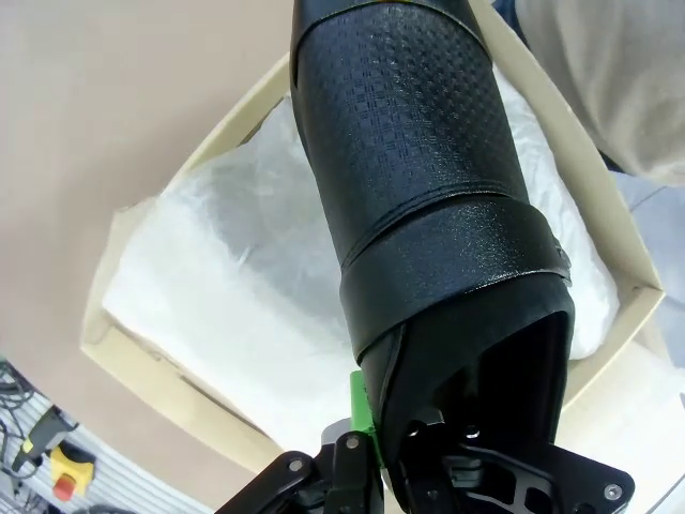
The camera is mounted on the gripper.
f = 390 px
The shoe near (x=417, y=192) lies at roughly 9.6 centimetres from the camera.
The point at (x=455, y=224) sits 9.1 centimetres from the camera.
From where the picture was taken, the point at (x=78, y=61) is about 26.2 centimetres away.
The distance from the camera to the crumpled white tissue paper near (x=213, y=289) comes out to 24.2 centimetres.
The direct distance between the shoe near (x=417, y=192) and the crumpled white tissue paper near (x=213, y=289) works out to 18.3 centimetres.
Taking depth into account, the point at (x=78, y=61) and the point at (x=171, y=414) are 34.7 centimetres apart.
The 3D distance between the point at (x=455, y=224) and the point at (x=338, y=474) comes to 7.0 centimetres.
